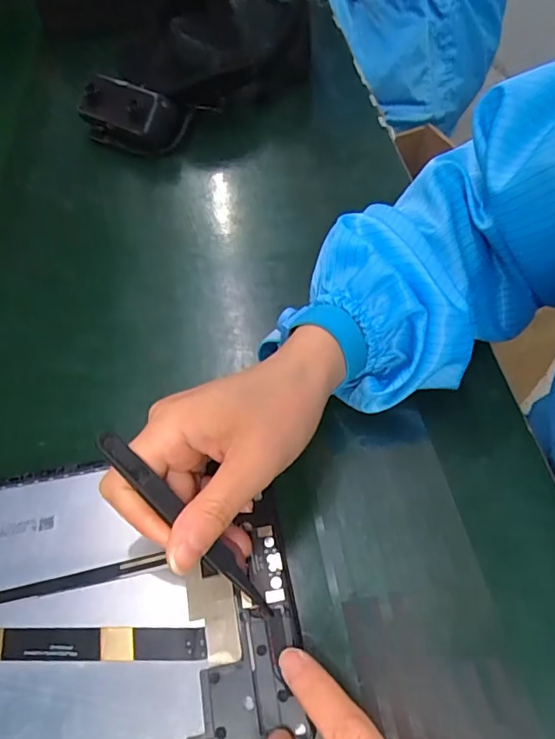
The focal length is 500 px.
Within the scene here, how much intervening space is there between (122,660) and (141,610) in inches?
0.86

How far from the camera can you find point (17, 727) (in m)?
0.219

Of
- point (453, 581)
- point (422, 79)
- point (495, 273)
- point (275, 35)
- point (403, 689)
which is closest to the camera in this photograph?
point (403, 689)

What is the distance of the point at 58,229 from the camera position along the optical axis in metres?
0.449

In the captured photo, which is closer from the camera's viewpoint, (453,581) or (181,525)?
(181,525)

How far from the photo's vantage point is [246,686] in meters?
0.224

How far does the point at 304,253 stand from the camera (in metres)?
0.419

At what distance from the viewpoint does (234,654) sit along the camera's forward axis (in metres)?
0.232

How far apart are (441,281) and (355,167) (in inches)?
10.48

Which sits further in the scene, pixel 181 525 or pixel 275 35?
pixel 275 35

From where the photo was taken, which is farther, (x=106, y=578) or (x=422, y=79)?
(x=422, y=79)

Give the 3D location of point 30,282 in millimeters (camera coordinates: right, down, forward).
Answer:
(-207, -73, 417)

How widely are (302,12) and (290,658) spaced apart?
72.5 cm

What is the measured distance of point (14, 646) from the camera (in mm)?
237

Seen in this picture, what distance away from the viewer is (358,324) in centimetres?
28.0

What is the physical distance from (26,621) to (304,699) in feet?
0.458

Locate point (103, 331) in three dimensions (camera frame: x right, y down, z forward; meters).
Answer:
(-0.132, -0.029, 0.378)

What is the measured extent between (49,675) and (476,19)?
107.7cm

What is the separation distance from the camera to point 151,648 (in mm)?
235

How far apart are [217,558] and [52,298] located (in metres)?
0.277

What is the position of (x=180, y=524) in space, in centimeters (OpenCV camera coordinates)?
(-4.1, 6.6, 21.2)

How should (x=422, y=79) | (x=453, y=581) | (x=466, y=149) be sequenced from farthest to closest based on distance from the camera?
(x=422, y=79) → (x=466, y=149) → (x=453, y=581)

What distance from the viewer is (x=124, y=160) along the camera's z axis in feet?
1.665
